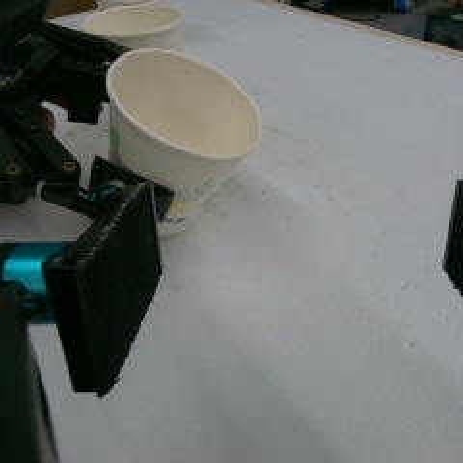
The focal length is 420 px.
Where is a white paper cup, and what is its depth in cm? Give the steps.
Position in the image: (186, 120)
Edges: (132, 52), (217, 185)
Size in the image = sqrt((217 - 132)^2 + (185 - 52)^2) = 158 px
Actual size: about 8.0 cm
Depth = focal length * actual size / size in the image = 420 * 8.0 / 158 = 21.3 cm
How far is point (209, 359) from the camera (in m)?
0.190
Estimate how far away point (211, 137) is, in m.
0.236
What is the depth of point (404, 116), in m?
0.348
